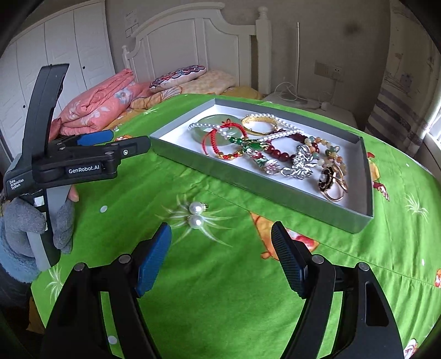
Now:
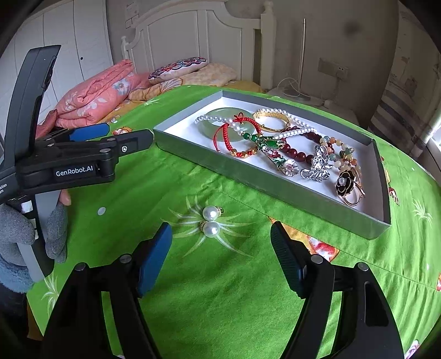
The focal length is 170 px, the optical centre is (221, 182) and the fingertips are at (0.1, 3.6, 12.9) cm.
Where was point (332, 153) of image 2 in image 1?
[315, 152]
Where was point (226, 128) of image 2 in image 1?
[214, 133]
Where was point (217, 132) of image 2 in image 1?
[206, 138]
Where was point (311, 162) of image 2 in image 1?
[292, 161]
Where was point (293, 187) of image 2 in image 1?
[274, 184]
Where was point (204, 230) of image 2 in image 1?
[190, 222]
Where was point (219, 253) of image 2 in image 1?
[202, 243]
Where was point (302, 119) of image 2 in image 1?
[290, 122]
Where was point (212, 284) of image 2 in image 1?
[194, 270]
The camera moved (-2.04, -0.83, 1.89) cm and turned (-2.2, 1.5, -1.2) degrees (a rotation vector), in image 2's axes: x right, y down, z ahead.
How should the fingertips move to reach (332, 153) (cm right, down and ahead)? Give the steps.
Match in image 1: (315, 152)
Lens distortion: too large to triangulate
Depth by eye ~ 17.7 cm
Right of the camera ~ 13.7 cm
Down from the camera ~ -3.6 cm
From the fingertips = (right, down, depth) - fingertips = (13.7, -3.6, 17.7) - (0.1, 3.6, 12.9) = (13.6, -7.2, 4.8) cm
Between the fingers? no
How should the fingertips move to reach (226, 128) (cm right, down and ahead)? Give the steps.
Match in image 1: (214, 133)
Lens distortion: too large to triangulate
Depth by eye ~ 19.8 cm
Right of the camera ~ 0.6 cm
Down from the camera ~ -6.6 cm
From the fingertips = (right, down, depth) - fingertips = (0.6, -6.6, 19.8) - (0.1, 3.6, 12.9) = (0.5, -10.2, 6.9) cm
Between the fingers? no
